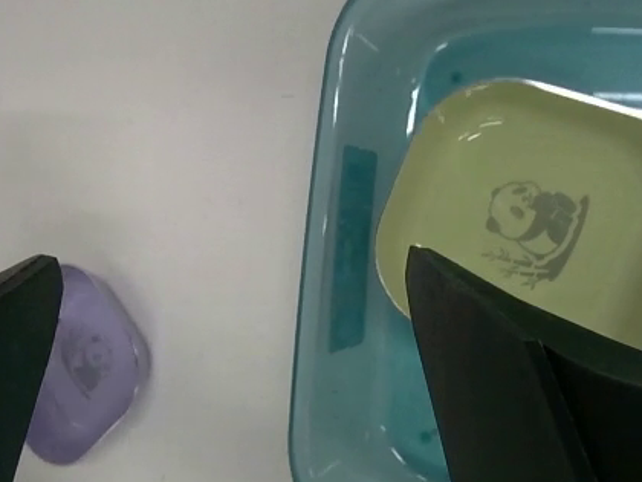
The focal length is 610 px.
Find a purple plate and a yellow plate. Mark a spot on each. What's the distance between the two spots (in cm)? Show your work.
Purple plate: pixel (95, 374), depth ≈ 50.4 cm
Yellow plate: pixel (547, 190), depth ≈ 34.5 cm
Offset across the image ≈ 33.9 cm
Depth offset = 50.4 − 34.5 = 15.9 cm
Straight-line distance = √(offset across the image² + depth offset²) = √(33.9² + 15.9²) = 37.4 cm
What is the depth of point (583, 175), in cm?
33.2
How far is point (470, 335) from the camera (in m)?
0.107
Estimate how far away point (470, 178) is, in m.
0.360
